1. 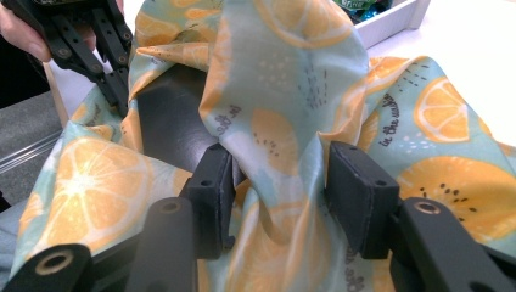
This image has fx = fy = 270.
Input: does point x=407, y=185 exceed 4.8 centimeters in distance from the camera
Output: yes
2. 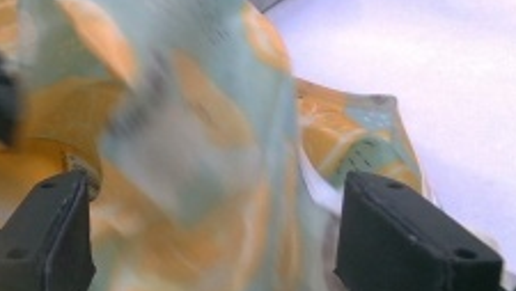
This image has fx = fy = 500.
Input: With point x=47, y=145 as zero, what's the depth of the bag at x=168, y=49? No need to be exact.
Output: -3 centimeters
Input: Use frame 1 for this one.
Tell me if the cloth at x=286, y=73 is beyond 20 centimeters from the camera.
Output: no
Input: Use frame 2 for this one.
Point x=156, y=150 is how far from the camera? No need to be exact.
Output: 12 centimeters
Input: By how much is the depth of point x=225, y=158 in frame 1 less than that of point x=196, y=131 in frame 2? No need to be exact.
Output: 3 centimeters
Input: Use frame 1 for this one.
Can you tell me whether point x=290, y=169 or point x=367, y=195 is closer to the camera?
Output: point x=367, y=195
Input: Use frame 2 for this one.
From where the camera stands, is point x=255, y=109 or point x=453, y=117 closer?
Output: point x=255, y=109
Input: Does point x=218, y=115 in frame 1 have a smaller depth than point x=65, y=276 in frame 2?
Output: no
